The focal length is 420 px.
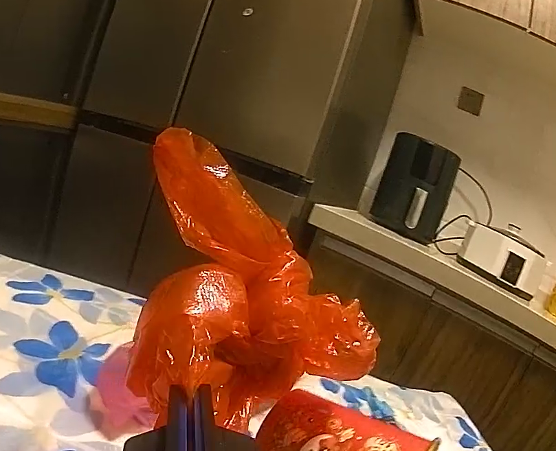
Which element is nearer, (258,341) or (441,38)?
(258,341)

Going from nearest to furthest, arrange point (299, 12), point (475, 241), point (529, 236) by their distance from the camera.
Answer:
point (299, 12), point (475, 241), point (529, 236)

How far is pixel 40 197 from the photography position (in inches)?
48.33

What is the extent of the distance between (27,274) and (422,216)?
107.1cm

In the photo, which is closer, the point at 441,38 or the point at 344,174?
the point at 344,174

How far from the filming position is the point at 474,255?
115.7 centimetres

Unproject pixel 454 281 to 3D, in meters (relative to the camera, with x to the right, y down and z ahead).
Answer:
(0.408, 0.110, 0.909)

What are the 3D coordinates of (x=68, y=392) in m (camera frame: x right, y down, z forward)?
(-0.156, 0.124, 0.273)

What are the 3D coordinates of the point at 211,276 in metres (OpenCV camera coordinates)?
(-0.022, 0.016, 0.136)

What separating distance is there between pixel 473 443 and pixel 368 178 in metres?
1.134

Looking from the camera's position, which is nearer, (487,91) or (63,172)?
(63,172)

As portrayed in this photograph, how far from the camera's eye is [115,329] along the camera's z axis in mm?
400

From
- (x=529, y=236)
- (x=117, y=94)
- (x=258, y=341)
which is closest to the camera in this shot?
(x=258, y=341)

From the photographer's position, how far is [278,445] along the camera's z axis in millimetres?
190

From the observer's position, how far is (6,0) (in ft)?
2.828

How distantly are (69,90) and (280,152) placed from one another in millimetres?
746

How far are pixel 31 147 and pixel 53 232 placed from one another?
28.2 cm

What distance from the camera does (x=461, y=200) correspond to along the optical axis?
1409 mm

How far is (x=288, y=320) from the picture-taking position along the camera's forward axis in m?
0.143

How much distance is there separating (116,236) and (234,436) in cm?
107.9

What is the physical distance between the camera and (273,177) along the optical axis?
93.2 cm

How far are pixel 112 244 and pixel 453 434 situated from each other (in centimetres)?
94.4

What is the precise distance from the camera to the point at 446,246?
134.6 cm
